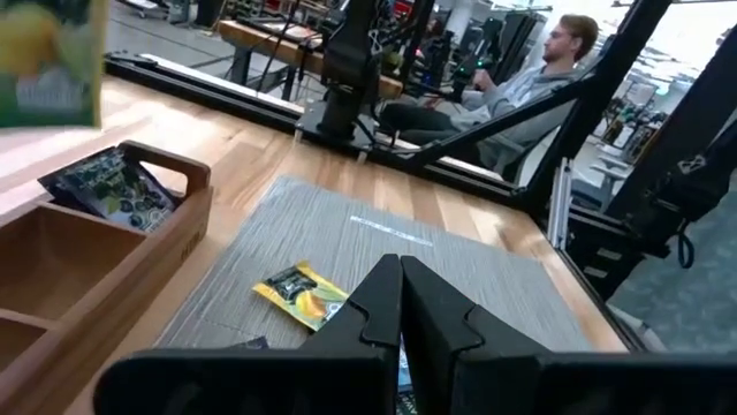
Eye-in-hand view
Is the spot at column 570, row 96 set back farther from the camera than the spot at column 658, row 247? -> no
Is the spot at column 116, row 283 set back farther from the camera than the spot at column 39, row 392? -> yes
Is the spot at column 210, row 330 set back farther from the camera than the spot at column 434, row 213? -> no
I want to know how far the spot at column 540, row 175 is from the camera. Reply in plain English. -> Estimated at 63.8 centimeters.
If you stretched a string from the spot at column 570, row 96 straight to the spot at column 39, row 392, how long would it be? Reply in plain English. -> I get 66.4 centimeters.
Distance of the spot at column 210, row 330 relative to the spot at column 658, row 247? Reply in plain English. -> Approximately 78.9 centimeters.
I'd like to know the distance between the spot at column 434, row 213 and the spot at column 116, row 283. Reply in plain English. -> 40.7 centimeters or so.
